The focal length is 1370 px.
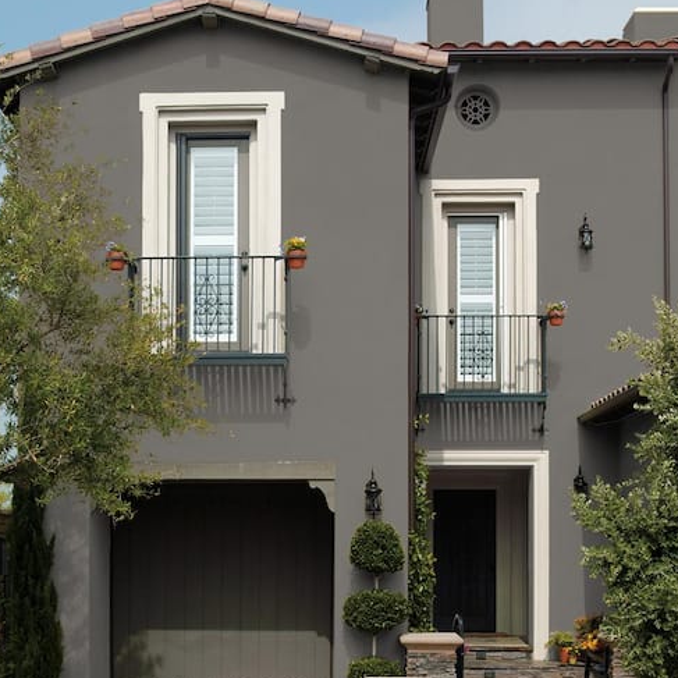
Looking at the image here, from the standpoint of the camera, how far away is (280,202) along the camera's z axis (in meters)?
13.9

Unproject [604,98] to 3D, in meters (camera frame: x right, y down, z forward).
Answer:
(3.52, -3.19, 18.00)

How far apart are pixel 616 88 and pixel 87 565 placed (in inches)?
370

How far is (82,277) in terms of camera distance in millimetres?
11829

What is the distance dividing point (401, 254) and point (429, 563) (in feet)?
11.3

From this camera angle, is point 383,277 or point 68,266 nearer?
point 68,266

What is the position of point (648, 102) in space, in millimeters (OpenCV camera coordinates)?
(4074, -3120, 17933)

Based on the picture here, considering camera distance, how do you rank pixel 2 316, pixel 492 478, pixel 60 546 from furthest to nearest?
pixel 492 478, pixel 60 546, pixel 2 316

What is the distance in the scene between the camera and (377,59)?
45.2 feet

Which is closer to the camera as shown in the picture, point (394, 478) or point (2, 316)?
point (2, 316)

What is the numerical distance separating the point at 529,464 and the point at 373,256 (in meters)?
4.70

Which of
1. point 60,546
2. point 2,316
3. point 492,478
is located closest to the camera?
point 2,316

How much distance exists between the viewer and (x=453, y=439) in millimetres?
17341

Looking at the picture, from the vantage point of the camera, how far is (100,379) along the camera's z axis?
1095cm

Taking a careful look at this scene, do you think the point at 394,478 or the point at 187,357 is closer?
the point at 187,357

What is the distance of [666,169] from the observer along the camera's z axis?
17.8 meters

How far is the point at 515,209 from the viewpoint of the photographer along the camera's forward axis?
17877 millimetres

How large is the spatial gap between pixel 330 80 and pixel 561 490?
633 cm

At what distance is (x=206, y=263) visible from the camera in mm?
14058

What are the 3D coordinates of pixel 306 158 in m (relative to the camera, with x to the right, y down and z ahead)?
(-0.33, -1.85, 13.97)

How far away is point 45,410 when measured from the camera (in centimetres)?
1050

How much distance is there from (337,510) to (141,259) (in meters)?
3.20

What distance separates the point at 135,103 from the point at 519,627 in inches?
348
